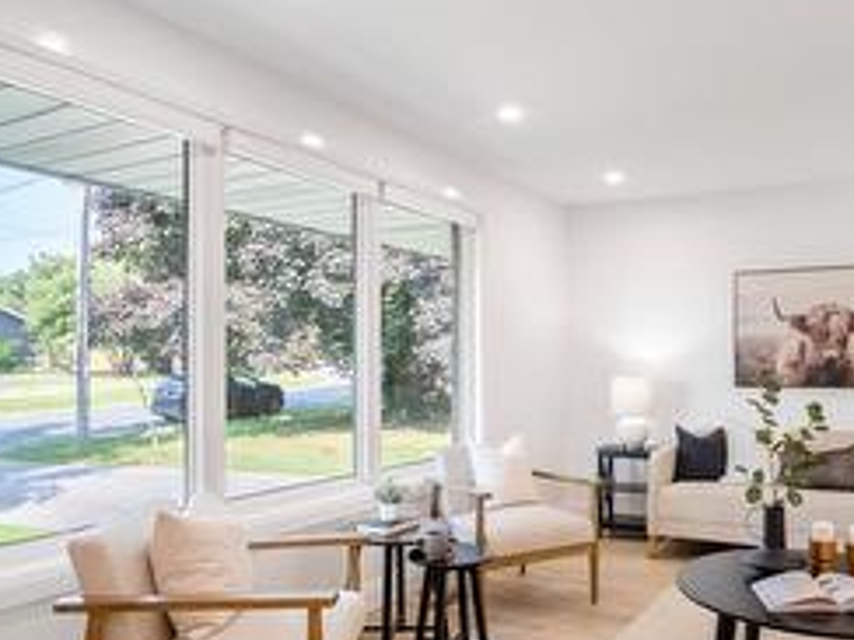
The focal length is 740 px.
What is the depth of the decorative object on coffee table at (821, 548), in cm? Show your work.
Edges: (822, 521), (822, 574)
True size ≈ 19.2 cm
Apparent size = 574 − 521 = 53 px
Depth = focal length × true size / apparent size = 740 × 19.2 / 53 = 268.1 cm
